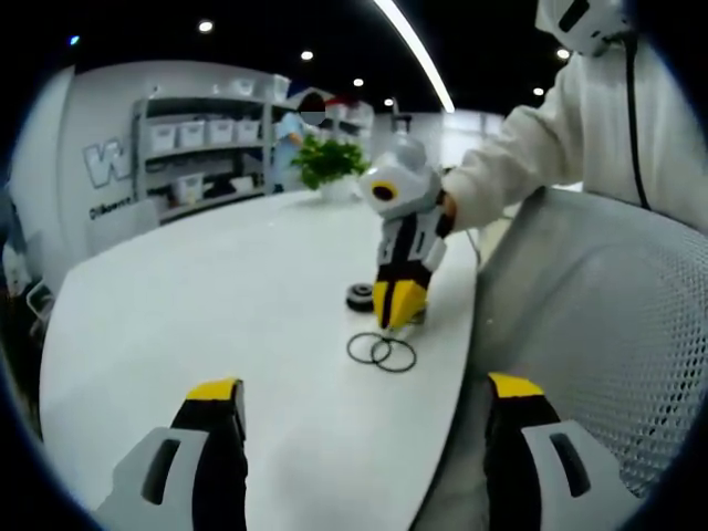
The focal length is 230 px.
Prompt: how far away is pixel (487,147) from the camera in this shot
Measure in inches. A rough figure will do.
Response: That's 10 inches.

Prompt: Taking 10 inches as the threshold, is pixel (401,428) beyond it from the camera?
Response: no

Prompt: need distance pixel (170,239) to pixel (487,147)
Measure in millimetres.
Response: The distance is about 853 millimetres.

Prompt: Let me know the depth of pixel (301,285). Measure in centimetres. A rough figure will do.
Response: I'd estimate 33 centimetres.

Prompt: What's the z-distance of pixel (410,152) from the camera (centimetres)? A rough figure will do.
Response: Pixel (410,152) sits about 21 centimetres away.

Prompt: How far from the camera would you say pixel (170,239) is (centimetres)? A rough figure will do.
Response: Around 58 centimetres.

